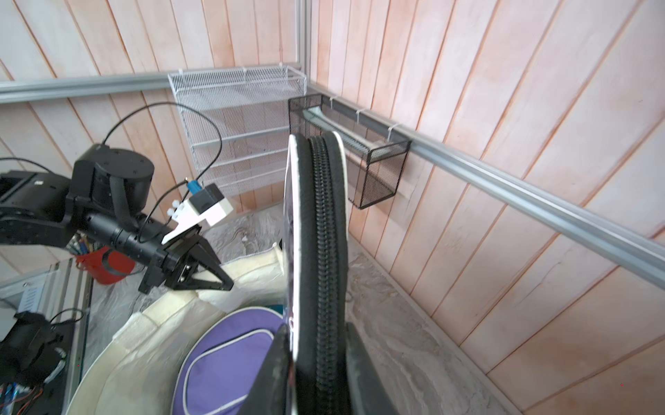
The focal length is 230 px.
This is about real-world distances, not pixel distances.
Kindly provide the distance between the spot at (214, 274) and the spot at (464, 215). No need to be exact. That's roughly 19 inches.
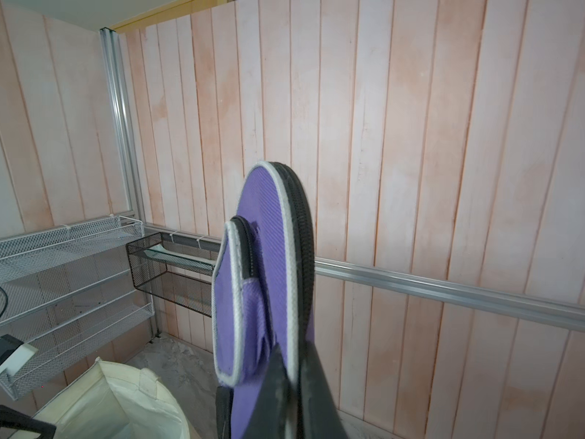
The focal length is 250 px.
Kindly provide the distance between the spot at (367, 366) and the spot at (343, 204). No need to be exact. That's roughly 15 inches.
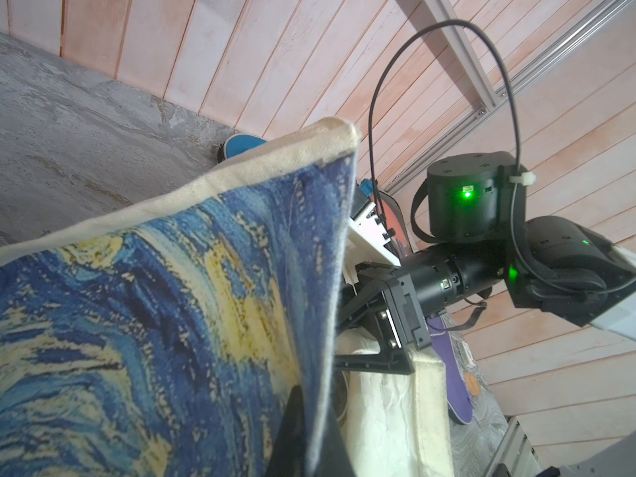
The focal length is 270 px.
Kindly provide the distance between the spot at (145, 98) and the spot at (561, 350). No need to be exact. That's roughly 39 inches.
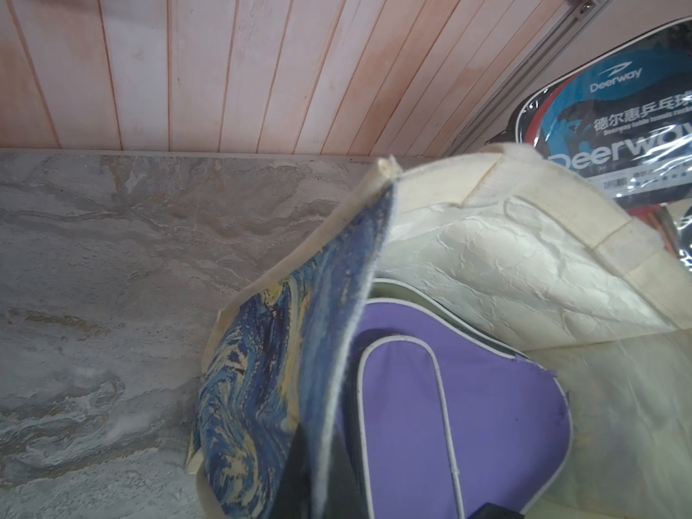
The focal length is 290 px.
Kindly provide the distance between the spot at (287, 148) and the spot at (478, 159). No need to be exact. That's roughly 18 inches.
